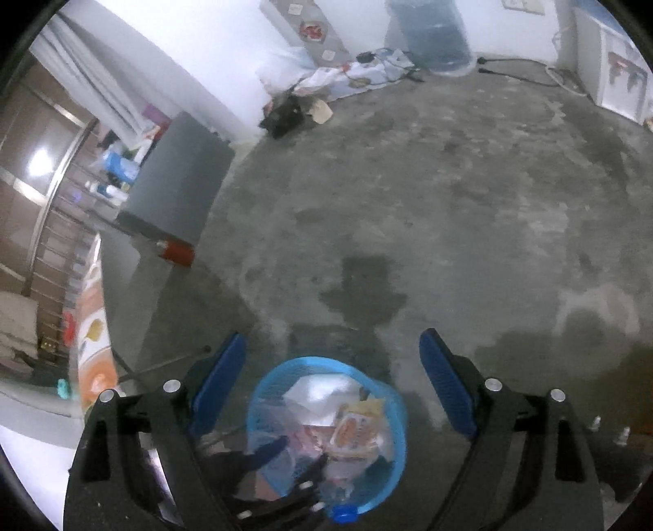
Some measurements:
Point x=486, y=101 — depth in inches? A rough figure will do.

22 inches

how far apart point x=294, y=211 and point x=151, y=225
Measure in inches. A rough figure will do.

25 inches

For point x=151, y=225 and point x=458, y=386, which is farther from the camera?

Point x=151, y=225

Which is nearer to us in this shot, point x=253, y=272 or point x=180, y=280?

Point x=253, y=272

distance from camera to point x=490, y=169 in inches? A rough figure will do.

19 inches

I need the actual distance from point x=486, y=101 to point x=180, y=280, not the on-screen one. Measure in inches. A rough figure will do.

54 inches

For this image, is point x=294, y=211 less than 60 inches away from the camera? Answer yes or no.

Yes

